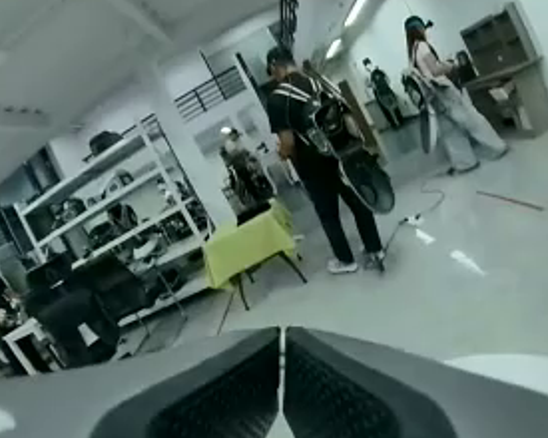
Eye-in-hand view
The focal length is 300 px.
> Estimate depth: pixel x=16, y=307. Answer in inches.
Depth: 109.2 inches.
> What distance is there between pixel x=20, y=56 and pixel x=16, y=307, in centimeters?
roughly 260.5 centimeters
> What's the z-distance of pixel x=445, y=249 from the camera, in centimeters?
The camera is 190.3 centimeters from pixel x=445, y=249.
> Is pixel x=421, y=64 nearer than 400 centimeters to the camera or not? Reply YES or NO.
YES
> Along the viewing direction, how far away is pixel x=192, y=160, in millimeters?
That's 3668 millimeters.
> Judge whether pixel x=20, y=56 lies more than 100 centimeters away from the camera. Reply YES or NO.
YES
